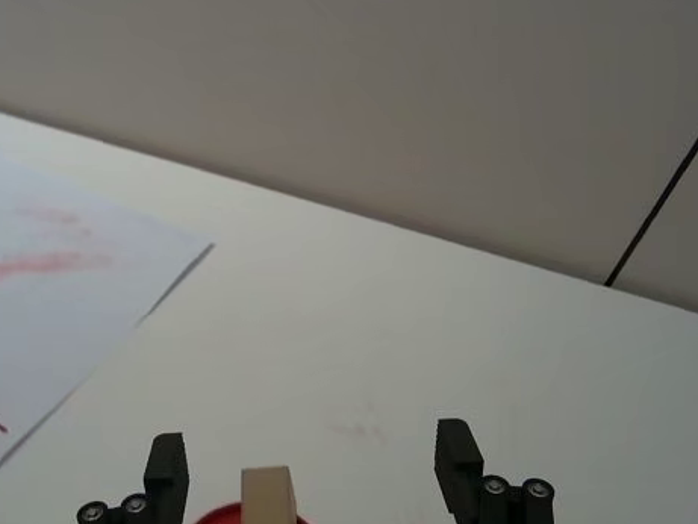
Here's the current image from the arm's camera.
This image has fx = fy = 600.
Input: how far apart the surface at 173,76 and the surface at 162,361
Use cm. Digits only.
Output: 22.8
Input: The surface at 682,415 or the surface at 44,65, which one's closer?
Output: surface at 682,415
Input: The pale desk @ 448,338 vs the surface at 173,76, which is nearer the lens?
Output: pale desk @ 448,338
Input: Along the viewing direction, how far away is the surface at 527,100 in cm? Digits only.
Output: 40.1
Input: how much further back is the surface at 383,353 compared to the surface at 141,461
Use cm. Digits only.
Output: 8.1
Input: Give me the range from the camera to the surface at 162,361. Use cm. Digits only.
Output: 31.3
